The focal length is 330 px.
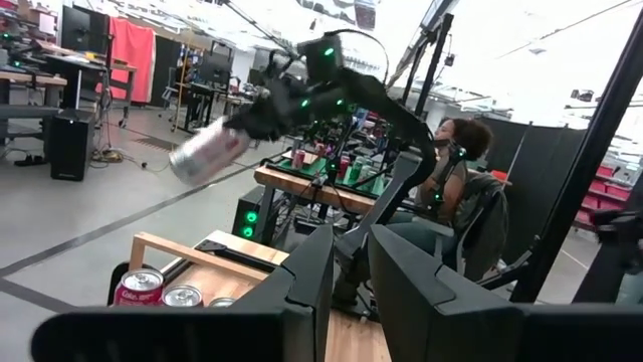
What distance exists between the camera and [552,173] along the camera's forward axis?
10.452ft

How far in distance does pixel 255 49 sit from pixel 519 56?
3949 mm

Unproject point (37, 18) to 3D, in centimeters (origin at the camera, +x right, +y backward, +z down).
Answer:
(-310.3, -350.3, -179.2)

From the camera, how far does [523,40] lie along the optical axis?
4.31 metres

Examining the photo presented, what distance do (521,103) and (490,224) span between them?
12.142 feet

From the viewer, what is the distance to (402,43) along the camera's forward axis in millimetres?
4835

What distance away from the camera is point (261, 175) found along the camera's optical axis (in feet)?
5.94

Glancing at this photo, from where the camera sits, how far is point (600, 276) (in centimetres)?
238.5

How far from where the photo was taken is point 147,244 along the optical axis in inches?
19.91

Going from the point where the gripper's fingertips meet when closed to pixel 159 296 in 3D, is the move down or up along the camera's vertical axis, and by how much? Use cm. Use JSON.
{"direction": "down", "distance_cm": 14.5}

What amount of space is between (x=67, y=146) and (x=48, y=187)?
423 mm

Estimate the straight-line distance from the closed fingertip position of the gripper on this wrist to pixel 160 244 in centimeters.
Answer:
48.0

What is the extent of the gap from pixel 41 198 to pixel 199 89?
3.24 meters

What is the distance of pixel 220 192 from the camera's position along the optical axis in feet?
12.24

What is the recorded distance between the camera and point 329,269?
3.03 inches

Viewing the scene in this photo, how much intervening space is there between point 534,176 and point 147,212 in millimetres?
3792

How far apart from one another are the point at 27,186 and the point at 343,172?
2.67m

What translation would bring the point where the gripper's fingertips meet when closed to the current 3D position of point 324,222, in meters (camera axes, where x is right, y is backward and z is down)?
(-0.006, -2.695, 0.315)

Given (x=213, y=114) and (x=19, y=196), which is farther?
(x=213, y=114)

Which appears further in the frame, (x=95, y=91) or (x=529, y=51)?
(x=529, y=51)

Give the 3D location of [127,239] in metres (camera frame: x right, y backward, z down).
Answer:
(-1.413, -2.324, 0.403)

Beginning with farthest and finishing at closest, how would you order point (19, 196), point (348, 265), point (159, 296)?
1. point (19, 196)
2. point (348, 265)
3. point (159, 296)

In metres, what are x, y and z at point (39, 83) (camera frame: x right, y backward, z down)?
(-2.624, -2.975, -0.922)

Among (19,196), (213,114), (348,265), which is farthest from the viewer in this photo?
(213,114)

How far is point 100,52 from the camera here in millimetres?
3809

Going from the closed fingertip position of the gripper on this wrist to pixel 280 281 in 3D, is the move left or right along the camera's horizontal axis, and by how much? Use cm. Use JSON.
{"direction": "left", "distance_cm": 1.9}

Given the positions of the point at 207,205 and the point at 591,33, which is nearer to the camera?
the point at 207,205
